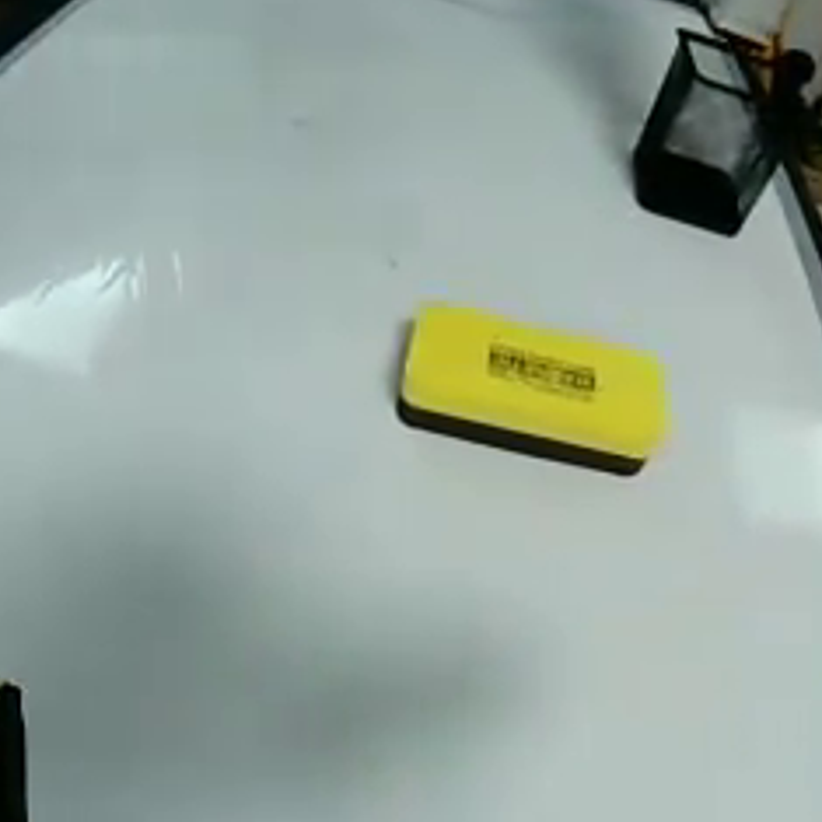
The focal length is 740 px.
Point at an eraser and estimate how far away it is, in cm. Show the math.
Location: (526, 390)
Edges: (403, 358), (665, 420)
Apparent size = sqrt((665 - 403)^2 + (420 - 358)^2) = 269 px
Real size ≈ 11.0 cm
Depth = focal length * real size / apparent size = 740 * 11.0 / 269 = 30.3 cm
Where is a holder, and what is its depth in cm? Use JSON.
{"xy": [708, 138], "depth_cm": 39.1}
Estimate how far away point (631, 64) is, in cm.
57.8
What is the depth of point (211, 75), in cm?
45.0
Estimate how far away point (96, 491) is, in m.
0.257
